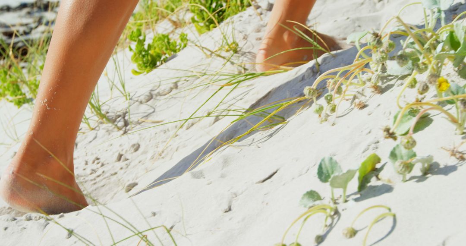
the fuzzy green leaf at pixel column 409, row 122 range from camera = 1.3 m.
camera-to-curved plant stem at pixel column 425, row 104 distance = 1.3 m.
